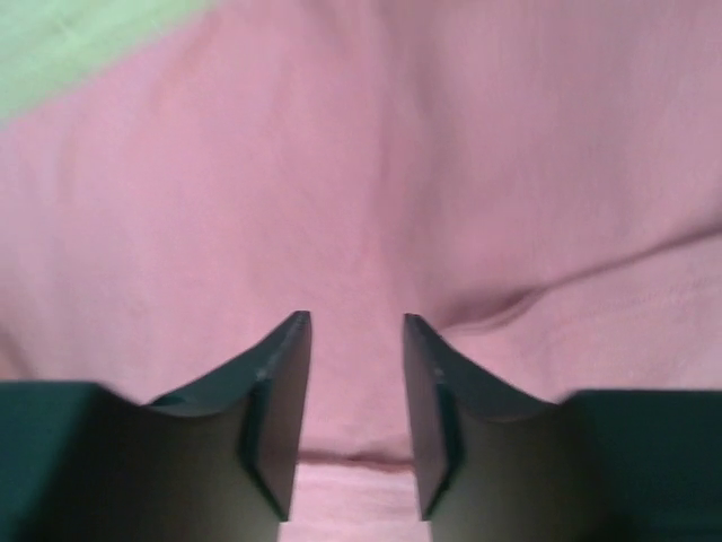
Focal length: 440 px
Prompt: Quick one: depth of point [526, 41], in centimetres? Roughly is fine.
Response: 18 cm

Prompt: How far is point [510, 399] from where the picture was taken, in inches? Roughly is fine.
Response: 3 in

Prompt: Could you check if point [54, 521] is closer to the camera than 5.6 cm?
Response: yep

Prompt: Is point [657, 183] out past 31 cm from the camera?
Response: nope

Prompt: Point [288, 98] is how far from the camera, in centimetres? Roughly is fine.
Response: 22 cm

